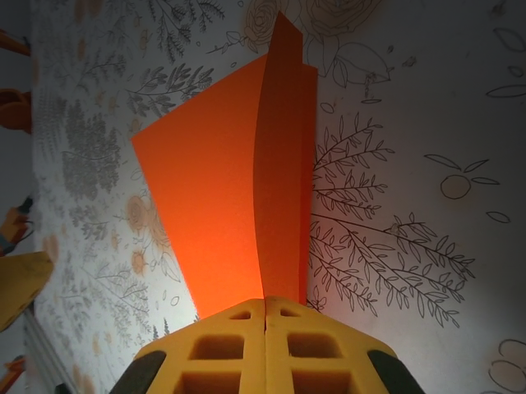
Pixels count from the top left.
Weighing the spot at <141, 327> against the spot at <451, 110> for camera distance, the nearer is the spot at <451, 110>.
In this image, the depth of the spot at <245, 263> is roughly 4.7 inches.
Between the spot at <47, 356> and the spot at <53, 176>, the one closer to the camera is the spot at <53, 176>.
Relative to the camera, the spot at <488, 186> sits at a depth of 3.8 inches.
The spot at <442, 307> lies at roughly 4.3 inches from the camera.
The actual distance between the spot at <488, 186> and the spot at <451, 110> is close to 1.0 inches.
